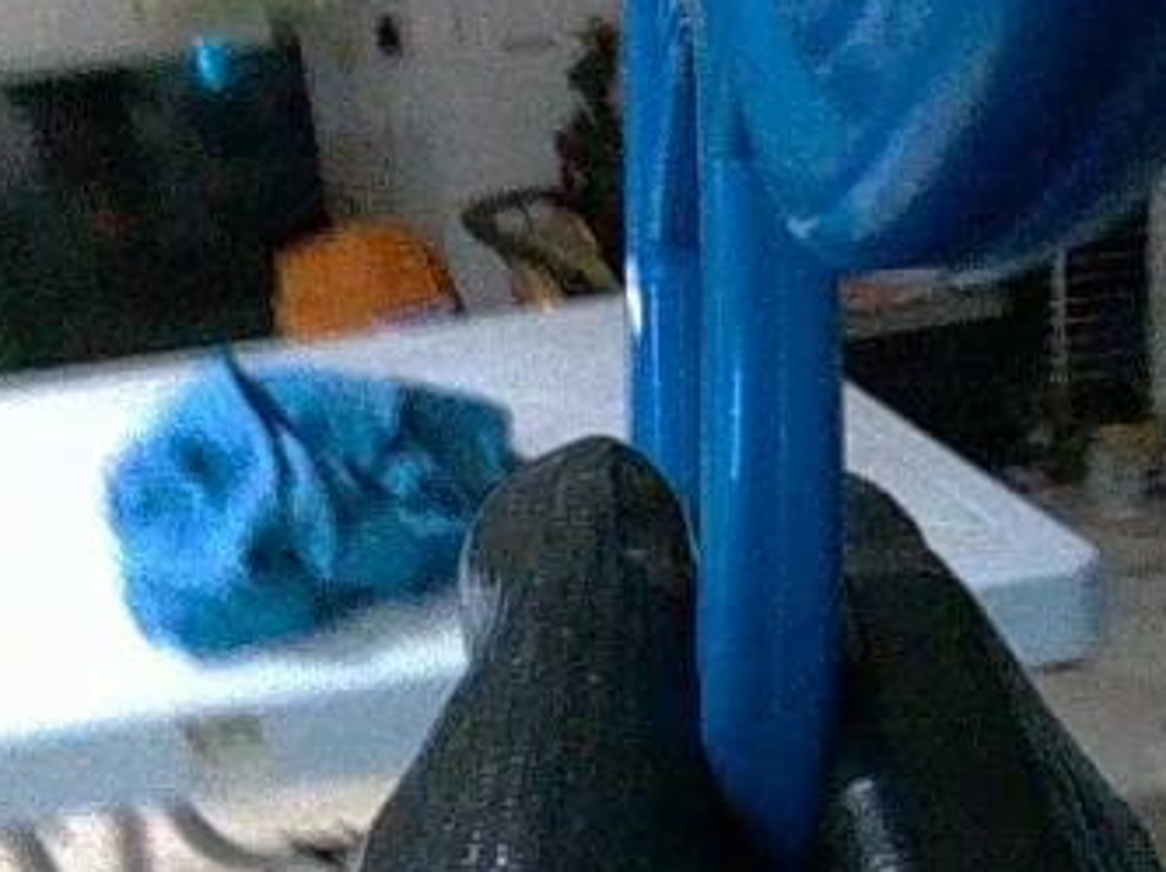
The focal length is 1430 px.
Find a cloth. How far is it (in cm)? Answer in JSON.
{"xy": [288, 495], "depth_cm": 63.6}
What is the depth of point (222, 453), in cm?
68.3
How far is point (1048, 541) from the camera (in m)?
0.650
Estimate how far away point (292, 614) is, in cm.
62.7
